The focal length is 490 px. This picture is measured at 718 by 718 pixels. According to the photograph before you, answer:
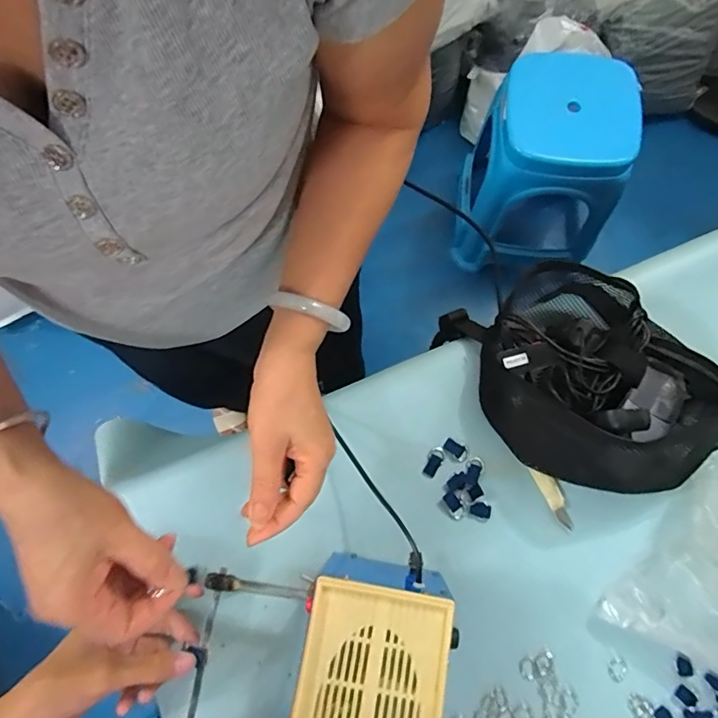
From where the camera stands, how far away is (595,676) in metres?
0.474

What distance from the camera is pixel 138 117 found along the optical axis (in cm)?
19.7

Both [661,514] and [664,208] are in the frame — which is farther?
[664,208]

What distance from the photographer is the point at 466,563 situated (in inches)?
19.96

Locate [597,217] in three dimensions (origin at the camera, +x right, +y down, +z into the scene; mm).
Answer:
(541, -322, 1050)

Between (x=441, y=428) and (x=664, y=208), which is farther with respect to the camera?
(x=664, y=208)

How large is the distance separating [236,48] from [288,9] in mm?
25

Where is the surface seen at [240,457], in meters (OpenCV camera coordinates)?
(-0.151, 0.126, 0.656)

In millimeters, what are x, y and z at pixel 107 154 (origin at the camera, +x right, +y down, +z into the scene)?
(-107, -88, 211)

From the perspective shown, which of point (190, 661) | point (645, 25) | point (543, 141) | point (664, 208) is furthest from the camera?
point (664, 208)

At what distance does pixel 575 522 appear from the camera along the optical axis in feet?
1.651

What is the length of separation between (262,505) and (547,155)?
85.5cm

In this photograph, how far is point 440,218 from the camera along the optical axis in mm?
1347

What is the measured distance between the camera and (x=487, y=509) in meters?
0.513

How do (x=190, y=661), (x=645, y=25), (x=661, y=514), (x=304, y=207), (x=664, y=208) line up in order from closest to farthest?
1. (x=304, y=207)
2. (x=190, y=661)
3. (x=661, y=514)
4. (x=645, y=25)
5. (x=664, y=208)

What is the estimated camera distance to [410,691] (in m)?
0.379

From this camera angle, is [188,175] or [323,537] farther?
[323,537]

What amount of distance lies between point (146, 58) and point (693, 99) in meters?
1.659

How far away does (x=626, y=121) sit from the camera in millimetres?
892

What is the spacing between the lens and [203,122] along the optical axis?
204mm

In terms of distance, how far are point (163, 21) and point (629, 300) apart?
46.8 cm

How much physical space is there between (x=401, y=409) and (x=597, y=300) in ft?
0.854

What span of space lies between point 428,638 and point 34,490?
0.954 ft
